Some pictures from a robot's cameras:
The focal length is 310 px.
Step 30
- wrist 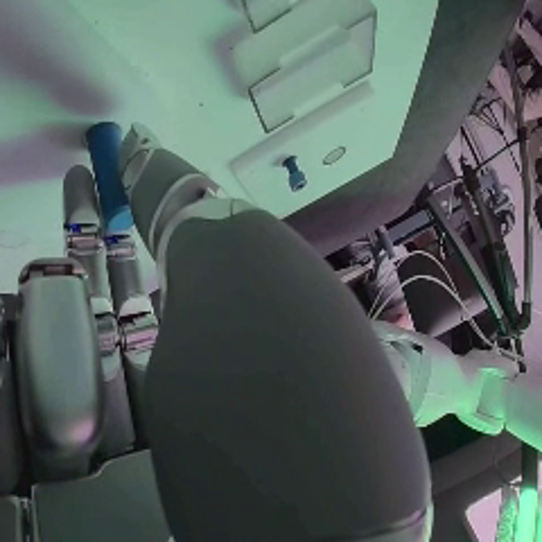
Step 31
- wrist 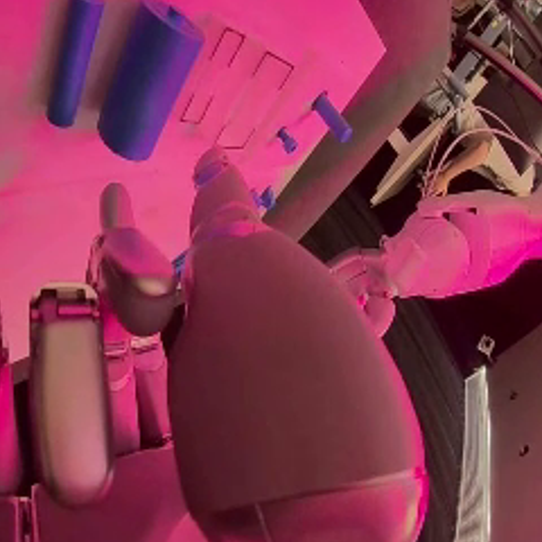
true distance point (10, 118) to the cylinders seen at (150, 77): 6.8 cm
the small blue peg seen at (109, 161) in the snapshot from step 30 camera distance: 11.2 cm
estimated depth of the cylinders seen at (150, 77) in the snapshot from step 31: 11.6 cm
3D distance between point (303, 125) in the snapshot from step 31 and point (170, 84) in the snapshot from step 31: 22.4 cm
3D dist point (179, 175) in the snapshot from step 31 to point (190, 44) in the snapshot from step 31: 12.9 cm
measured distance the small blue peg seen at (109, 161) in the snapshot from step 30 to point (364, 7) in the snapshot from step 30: 12.6 cm
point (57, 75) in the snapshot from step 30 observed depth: 9.0 cm
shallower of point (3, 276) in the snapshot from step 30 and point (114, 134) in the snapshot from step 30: point (114, 134) in the snapshot from step 30
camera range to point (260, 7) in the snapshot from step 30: 10.3 cm
